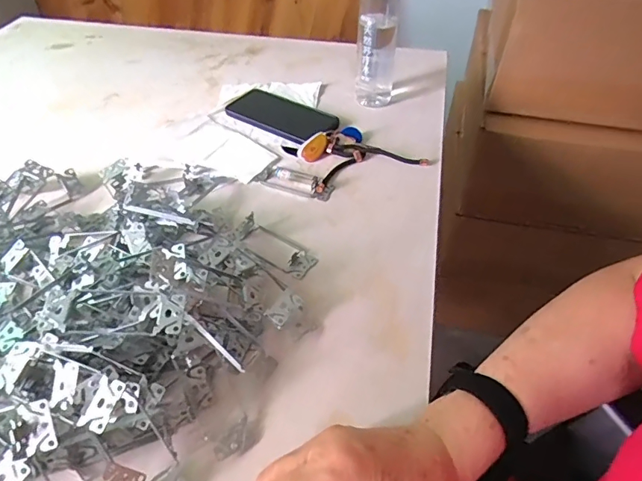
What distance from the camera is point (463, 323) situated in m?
1.188

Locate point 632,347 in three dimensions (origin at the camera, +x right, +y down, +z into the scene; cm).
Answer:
(21.9, 7.5, 31.4)

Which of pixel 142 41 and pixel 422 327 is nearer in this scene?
pixel 422 327

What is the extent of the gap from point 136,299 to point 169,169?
0.244 metres

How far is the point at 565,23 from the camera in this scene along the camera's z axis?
0.691m

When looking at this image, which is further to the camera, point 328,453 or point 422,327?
point 422,327

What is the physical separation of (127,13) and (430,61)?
1.081m

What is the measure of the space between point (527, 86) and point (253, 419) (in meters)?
0.710

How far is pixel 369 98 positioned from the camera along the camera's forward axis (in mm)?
681

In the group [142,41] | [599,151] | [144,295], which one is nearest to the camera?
[144,295]

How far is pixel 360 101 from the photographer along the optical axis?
0.695 m

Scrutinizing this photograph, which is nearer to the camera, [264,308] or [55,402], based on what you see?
[55,402]

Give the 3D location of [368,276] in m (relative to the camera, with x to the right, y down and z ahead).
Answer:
(0.049, 0.038, 0.464)

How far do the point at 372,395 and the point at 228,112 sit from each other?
18.35 inches

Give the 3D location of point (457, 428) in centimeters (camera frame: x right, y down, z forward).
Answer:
(9.2, 12.7, 30.1)

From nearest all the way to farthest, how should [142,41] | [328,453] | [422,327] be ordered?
[328,453], [422,327], [142,41]

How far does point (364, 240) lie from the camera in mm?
503

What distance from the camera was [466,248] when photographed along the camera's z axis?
3.278 ft

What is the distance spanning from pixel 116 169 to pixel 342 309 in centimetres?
32.5

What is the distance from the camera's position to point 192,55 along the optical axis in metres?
0.825

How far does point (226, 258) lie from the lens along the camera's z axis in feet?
1.419

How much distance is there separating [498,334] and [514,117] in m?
0.618

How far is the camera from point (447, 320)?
1.192m
